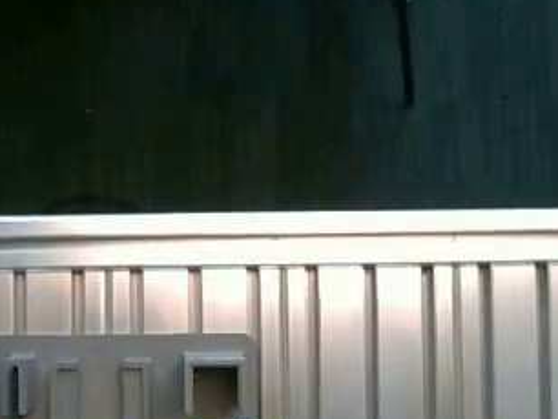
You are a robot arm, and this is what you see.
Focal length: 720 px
[INFO] the spot at pixel x=150, y=410 distance to camera (meters): 0.5
[INFO] the spot at pixel x=121, y=73 to the spot at pixel x=103, y=188 straight line (meters): 0.2
[INFO] the spot at pixel x=19, y=221 distance to camera (meters): 0.5
[INFO] straight-line distance the spot at pixel x=150, y=410 to the spot at pixel x=225, y=108 (meters): 0.9
[INFO] 3D dist the spot at pixel x=19, y=221 to the spot at pixel x=110, y=108 (meters): 0.8
